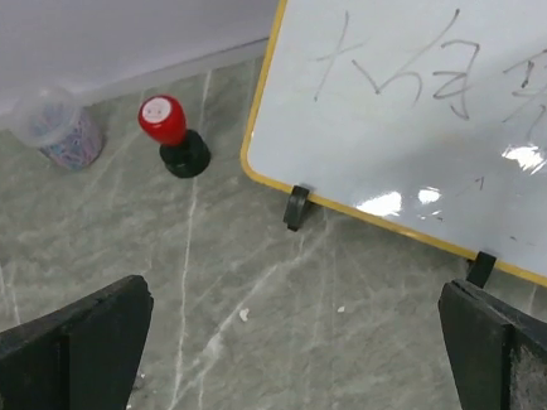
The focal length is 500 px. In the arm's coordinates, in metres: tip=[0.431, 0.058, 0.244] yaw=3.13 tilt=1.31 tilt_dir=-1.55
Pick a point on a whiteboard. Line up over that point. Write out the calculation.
Whiteboard: at (493, 93)
Spot straight below the gripper: (351, 384)
Gap right in the image ≈ 0.110 m
Gap up in the image ≈ 0.181 m
Image right, in the arm's axes = (cos(yaw), sin(yaw)) = (cos(3.13), sin(3.13)) = (-1.000, 0.012)
Image up, in the arm's axes = (-sin(yaw), cos(yaw)) = (-0.012, -1.000)
Move = gap right * image right + gap up * image up = 0.110 * (-1.000, 0.012) + 0.181 * (-0.012, -1.000) = (-0.112, -0.180) m
Goal = tip + move = (0.431, 0.058) + (-0.112, -0.180) = (0.319, -0.122) m
Length of the move = sqrt((-0.112)^2 + (-0.180)^2) = 0.212 m
Lined up already (within 0.02 m)? 0.212 >= 0.02, so no
